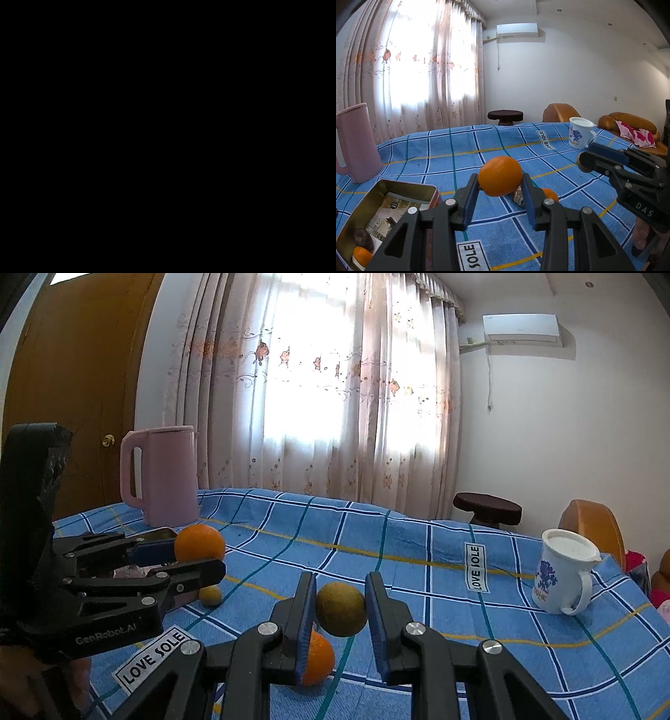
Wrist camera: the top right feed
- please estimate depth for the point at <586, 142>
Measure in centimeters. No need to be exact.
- 40 centimeters.
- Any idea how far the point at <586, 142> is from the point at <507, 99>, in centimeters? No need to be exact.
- 226 centimeters.
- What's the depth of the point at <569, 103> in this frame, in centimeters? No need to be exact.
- 229 centimeters.
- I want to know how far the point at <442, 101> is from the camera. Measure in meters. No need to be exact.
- 1.38 meters.
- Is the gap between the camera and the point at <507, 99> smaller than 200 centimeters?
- No.
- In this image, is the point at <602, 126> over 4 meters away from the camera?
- No.
